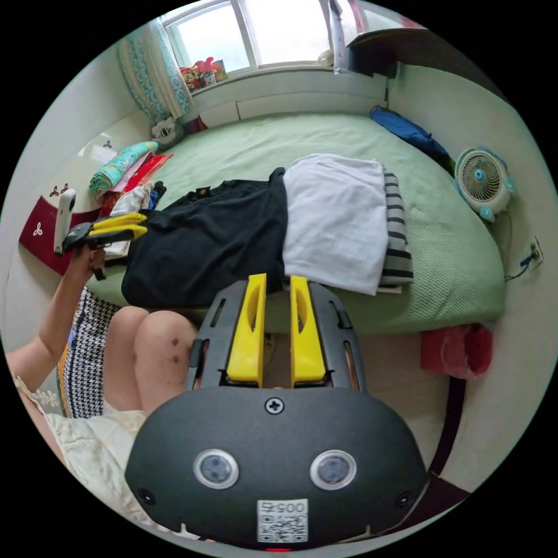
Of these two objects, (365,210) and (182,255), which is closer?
(365,210)

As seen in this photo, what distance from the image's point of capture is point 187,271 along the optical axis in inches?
14.61

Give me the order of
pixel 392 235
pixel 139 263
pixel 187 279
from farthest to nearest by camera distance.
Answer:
pixel 139 263 → pixel 187 279 → pixel 392 235

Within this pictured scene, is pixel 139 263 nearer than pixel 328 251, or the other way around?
pixel 328 251

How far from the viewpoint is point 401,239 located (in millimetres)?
251

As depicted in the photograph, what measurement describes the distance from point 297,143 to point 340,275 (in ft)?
2.270

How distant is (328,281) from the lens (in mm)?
259

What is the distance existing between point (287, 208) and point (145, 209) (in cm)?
57.4

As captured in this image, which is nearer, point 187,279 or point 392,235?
point 392,235

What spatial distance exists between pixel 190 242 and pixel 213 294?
0.608 ft

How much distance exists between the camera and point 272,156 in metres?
0.537

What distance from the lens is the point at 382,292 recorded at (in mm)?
281

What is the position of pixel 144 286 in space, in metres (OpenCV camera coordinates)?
(-0.418, 0.015, 0.392)

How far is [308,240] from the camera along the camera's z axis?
0.270 meters

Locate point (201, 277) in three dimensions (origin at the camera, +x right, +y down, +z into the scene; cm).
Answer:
(-18.5, -1.1, 35.0)

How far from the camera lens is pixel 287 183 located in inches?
13.77

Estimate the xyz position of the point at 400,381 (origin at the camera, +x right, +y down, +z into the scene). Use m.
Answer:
(0.570, 0.476, 0.564)

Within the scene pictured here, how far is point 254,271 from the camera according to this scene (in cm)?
30.5

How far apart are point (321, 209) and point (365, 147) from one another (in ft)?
1.920

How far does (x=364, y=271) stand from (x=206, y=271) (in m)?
0.328

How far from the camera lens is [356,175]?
0.295 metres

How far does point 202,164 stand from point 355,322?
3.025 feet

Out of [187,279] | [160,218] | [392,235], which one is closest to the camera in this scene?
[392,235]
